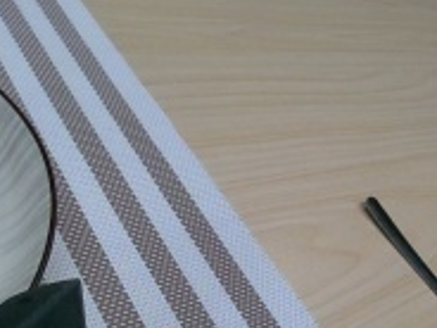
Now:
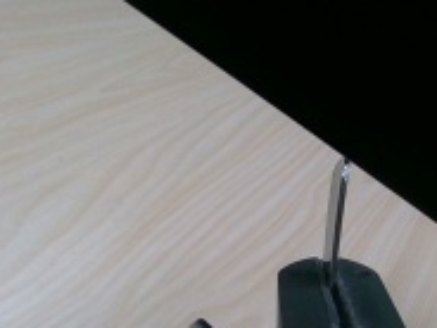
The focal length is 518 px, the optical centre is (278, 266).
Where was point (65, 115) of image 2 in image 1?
out of view
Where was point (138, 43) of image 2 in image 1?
out of view
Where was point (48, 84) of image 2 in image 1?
[427, 24]
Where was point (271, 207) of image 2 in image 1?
out of view
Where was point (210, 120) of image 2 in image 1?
out of view
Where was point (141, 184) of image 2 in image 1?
out of view
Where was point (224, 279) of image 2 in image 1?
out of view
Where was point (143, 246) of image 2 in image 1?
out of view
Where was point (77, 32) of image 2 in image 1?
out of view
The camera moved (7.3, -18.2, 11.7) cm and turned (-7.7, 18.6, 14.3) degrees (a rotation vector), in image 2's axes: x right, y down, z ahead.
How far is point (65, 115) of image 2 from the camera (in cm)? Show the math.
Same point in image 1: out of view, so can't triangulate
Estimated depth: about 33.6 cm
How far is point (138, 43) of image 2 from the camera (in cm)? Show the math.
Same point in image 1: out of view, so can't triangulate
Estimated depth: about 43.5 cm
